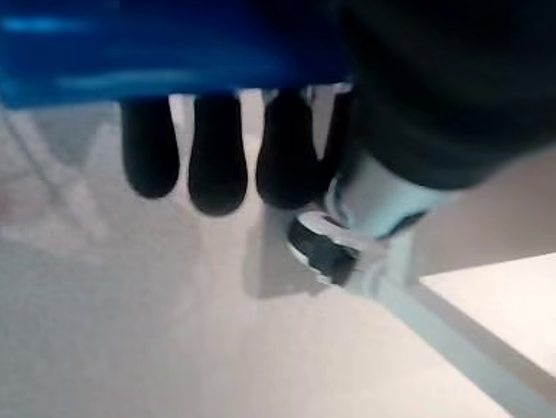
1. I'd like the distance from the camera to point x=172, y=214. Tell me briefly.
Approximately 59.2cm.
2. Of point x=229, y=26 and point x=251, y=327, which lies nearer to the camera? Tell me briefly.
Pretty sure it's point x=229, y=26.
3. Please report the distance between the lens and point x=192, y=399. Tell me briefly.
It's 70.6cm away.
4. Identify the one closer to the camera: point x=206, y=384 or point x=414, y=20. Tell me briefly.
Point x=414, y=20 is in front.
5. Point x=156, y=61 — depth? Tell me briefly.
Its depth is about 8.0cm.
